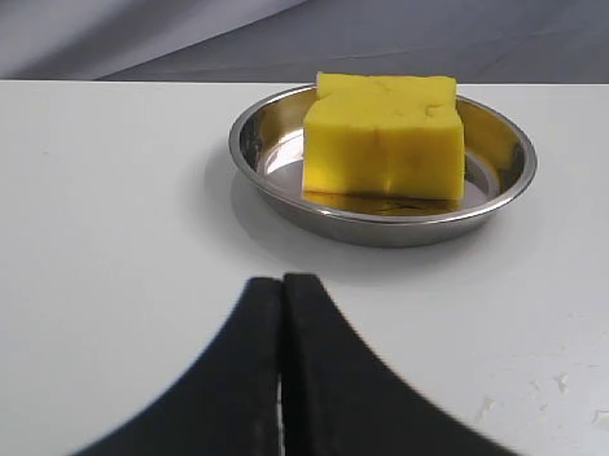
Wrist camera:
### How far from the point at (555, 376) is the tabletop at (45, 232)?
13.1 inches

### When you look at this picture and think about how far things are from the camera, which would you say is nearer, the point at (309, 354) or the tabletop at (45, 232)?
The point at (309, 354)

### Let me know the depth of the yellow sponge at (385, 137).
17.9 inches

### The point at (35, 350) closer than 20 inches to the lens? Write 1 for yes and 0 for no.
1

